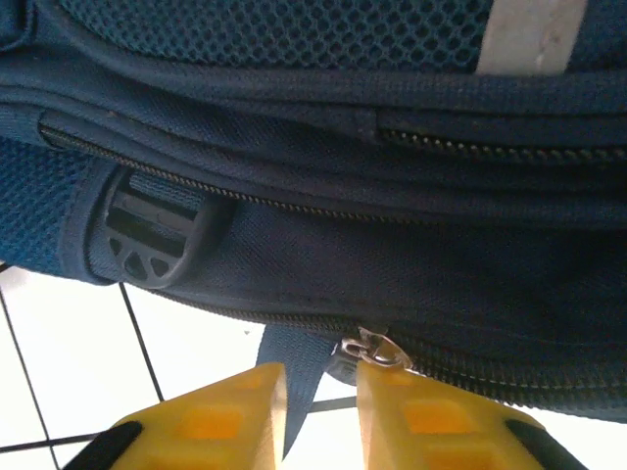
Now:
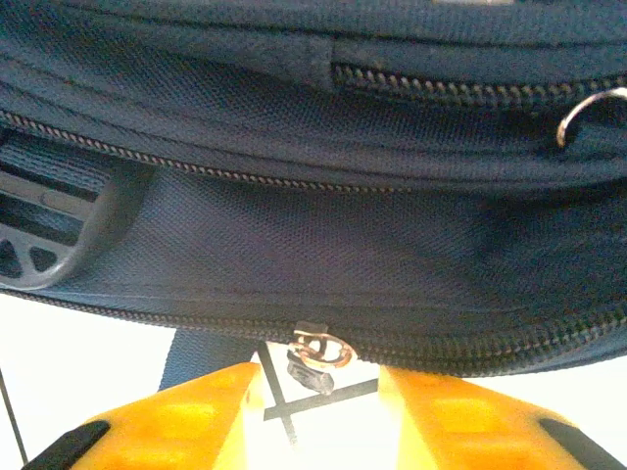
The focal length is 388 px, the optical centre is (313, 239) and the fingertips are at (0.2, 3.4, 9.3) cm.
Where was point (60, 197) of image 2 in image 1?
[170, 216]
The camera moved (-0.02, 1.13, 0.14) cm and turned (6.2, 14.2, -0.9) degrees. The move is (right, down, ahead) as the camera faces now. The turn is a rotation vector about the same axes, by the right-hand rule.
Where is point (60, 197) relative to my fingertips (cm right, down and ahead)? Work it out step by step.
Match in image 1: (170, 216)
Lens distortion: small
Without the rotation = (170, 216) rotated by (-6.2, -14.2, 0.9) degrees = (47, 255)
Parallax in y = 255 - 197 = 58 px
Pixels from centre = 255 - 239 = 16 px
Depth = (focal length * move down - pixels from centre * move ahead) / parallax = (388 * 1.13 - 16 * 0.14) / 58 = (438.44 - 2.24) / 58 = 436.2 / 58 = 7.5 cm
Right of the camera = (x - centre x) * depth / focal length = (60 - 313) * 7.5 / 388 = -4.9 cm
Down from the camera = (y - centre y) * depth / focal length = (197 - 239) * 7.5 / 388 = -0.8 cm
From the fingertips = (right, down, depth) - fingertips = (-4.9, -0.8, 7.5) - (0.2, 3.4, 9.3) = (-5.1, -4.2, -1.8) cm
If I closed now, would that point be between the fingertips? no
